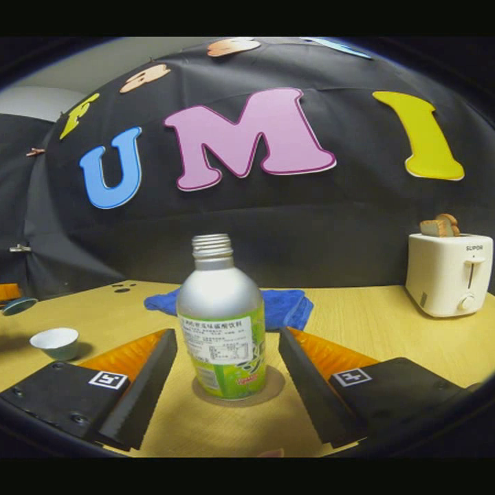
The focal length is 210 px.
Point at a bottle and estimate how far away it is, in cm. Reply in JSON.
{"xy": [221, 323], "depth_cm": 14.4}
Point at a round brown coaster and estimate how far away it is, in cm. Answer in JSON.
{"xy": [267, 389], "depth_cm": 18.6}
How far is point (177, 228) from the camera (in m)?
0.539
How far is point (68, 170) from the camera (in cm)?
48.8
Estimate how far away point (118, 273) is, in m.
0.715
